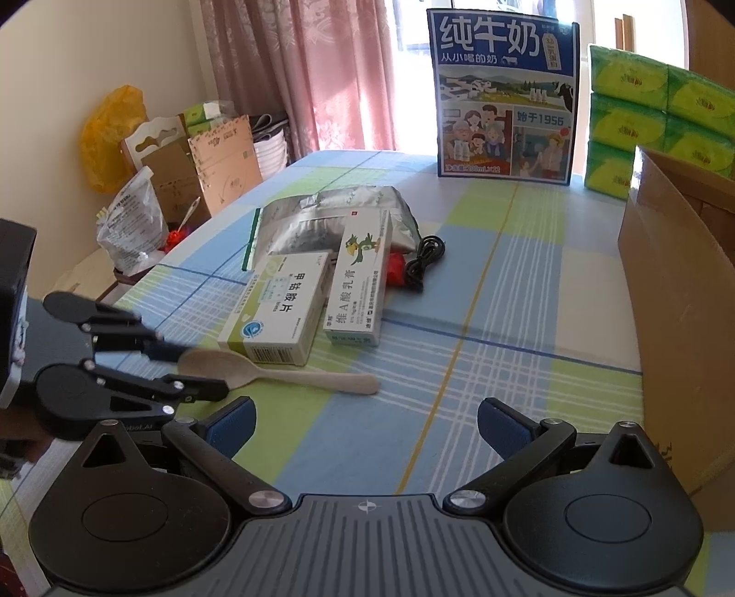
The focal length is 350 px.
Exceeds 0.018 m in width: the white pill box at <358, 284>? yes
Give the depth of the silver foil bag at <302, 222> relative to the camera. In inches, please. about 13.5 in
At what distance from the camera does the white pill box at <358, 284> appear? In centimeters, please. about 27.2 cm
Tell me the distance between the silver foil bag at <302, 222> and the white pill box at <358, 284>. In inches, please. about 4.6 in
